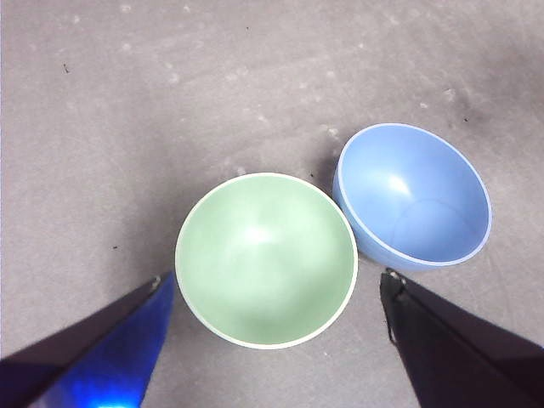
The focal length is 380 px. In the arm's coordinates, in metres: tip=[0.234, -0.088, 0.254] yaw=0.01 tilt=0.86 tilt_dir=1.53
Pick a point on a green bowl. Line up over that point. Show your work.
Green bowl: pixel (264, 259)
Going straight down, the gripper lands at: (263, 368)
Gap right in the image ≈ 0.000 m
Gap up in the image ≈ 0.103 m
Image right, in the arm's axes = (cos(yaw), sin(yaw)) = (cos(0.01), sin(0.01)) = (1.000, 0.010)
Image up, in the arm's axes = (-sin(yaw), cos(yaw)) = (-0.010, 1.000)
Move = gap right · image right + gap up · image up = 0.000 · (1.000, 0.010) + 0.103 · (-0.010, 1.000) = (-0.001, 0.103) m
Target = tip + move = (0.234, -0.088) + (-0.001, 0.103) = (0.233, 0.015) m
Length of the move = √((-0.001)² + 0.103²) = 0.103 m
Lined up to begin with (within 0.02 m)? 0.103 ≥ 0.02, so no
